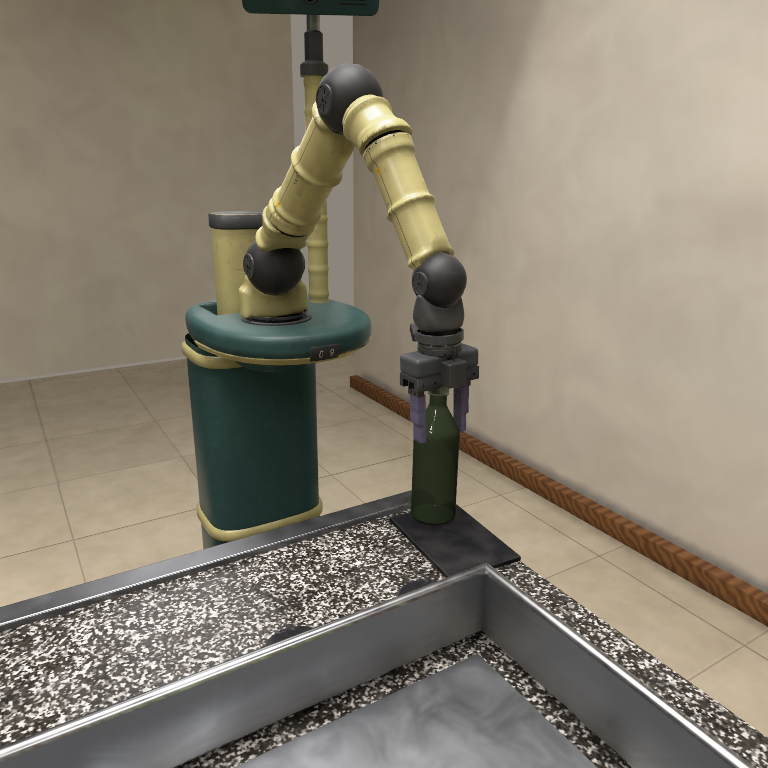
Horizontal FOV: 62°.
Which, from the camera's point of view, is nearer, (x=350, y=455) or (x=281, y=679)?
(x=281, y=679)

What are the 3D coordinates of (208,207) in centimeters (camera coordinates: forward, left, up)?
(510.2, 139.5, 140.3)

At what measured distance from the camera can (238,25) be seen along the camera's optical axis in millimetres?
4853

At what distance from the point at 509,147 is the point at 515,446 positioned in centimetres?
146.7

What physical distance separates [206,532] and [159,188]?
158.75 inches

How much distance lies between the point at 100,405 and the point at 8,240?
1.390 m

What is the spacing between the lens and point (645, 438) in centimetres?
261.7

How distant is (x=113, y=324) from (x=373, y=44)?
2803 mm

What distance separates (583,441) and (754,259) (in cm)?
107.6

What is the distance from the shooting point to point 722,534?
2390mm

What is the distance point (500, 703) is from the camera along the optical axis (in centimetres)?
66.8

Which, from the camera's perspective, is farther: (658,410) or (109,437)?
(109,437)

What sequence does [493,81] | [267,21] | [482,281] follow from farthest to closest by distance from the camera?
[267,21] > [482,281] > [493,81]

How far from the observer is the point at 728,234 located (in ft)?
7.209

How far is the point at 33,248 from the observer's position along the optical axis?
14.921ft

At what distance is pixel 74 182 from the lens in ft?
14.991

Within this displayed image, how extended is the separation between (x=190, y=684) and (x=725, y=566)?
2.368 meters

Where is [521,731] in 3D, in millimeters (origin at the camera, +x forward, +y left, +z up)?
(635, -136, -344)

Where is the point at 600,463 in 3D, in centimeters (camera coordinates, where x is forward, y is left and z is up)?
(284.2, -95.9, -35.2)

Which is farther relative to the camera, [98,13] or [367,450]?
[98,13]

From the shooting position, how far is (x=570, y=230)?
2783mm

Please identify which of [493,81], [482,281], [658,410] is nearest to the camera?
[658,410]

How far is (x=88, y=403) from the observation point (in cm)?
422.6
